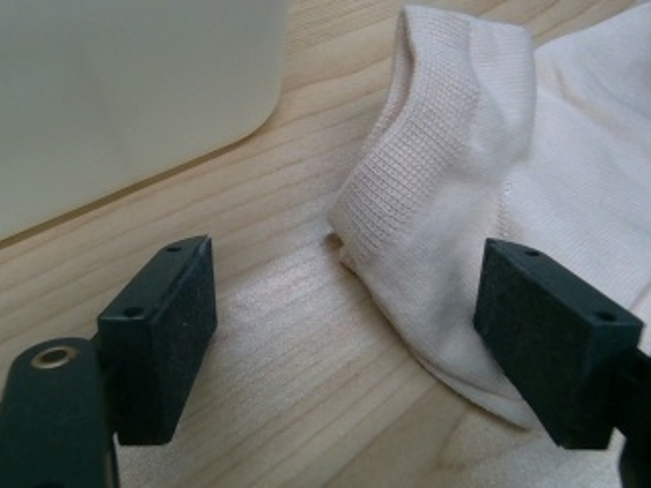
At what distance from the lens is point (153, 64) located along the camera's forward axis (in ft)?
0.301

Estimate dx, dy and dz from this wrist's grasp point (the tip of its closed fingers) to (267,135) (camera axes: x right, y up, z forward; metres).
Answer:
(-0.022, 0.041, 0.023)

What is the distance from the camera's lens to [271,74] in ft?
0.391

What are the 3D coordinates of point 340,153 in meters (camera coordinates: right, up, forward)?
(0.004, 0.028, 0.135)

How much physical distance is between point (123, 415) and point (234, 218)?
0.065m

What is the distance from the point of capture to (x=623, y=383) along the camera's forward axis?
0.064 metres

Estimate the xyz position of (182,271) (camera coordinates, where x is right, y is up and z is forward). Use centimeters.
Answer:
(-2.5, -0.5, 7.7)

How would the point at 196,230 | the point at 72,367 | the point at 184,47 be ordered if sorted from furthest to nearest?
the point at 196,230 > the point at 184,47 > the point at 72,367

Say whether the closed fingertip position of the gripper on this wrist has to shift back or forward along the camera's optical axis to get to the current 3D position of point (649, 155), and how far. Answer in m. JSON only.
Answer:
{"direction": "forward", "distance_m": 0.032}

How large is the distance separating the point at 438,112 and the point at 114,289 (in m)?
0.088

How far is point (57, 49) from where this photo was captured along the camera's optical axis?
0.252ft

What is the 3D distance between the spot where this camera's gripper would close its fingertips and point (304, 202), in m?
0.025

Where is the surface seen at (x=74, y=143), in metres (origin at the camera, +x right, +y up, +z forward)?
(-0.056, 0.022, 0.095)

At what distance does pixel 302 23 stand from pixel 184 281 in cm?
13.1

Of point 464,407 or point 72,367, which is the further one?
point 464,407

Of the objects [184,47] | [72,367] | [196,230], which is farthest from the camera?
[196,230]

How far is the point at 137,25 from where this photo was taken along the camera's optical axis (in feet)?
0.272

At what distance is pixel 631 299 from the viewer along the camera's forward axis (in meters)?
0.106

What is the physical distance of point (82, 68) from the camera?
82 mm

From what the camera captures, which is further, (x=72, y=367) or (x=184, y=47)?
(x=184, y=47)

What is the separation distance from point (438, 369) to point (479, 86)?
6.8cm

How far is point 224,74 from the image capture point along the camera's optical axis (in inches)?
4.19

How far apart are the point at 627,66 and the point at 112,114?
0.179 metres

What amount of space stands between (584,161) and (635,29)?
3.20 inches

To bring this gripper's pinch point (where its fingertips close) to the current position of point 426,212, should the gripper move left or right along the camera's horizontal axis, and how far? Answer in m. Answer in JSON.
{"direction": "right", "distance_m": 0.019}

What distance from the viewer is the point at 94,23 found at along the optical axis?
0.077 metres

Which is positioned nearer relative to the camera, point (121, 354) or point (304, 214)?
point (121, 354)
